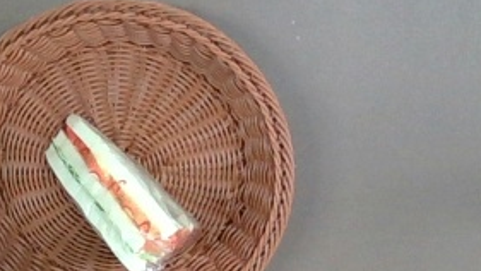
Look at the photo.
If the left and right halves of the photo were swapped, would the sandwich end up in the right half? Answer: Yes.
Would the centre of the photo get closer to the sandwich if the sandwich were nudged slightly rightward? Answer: Yes.
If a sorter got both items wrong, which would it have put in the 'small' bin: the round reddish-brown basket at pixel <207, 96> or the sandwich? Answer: The round reddish-brown basket.
